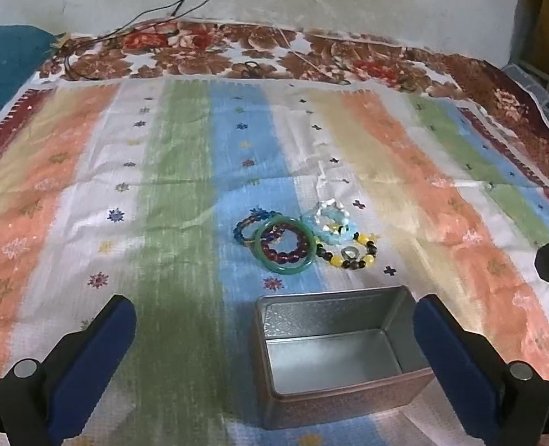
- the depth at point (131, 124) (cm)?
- approx. 56.9 centimeters
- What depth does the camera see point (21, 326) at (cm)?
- approx. 26.1 centimeters
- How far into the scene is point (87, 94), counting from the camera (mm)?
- approx. 653 millimeters
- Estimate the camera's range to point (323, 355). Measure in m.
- approx. 0.307 meters
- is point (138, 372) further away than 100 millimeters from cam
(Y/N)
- Y
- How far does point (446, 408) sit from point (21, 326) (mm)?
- approx. 418 millimeters
